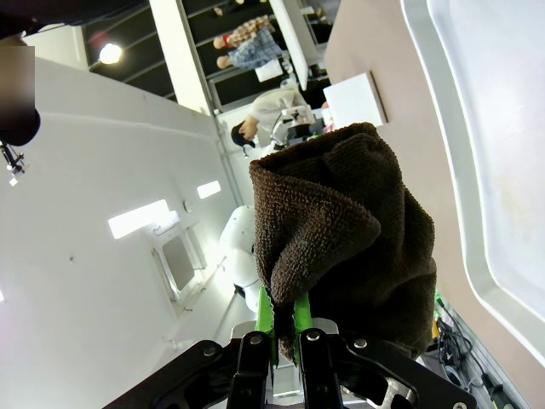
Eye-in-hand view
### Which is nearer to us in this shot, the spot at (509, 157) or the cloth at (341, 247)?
It's the cloth at (341, 247).

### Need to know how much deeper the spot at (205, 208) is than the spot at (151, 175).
Approximately 3.9 feet.

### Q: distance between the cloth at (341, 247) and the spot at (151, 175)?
Just about 11.3 feet.

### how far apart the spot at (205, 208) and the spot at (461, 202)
Approximately 14.1 feet.

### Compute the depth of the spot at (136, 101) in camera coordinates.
Depth: 10.9 feet.

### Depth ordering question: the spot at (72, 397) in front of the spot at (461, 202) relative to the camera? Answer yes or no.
no

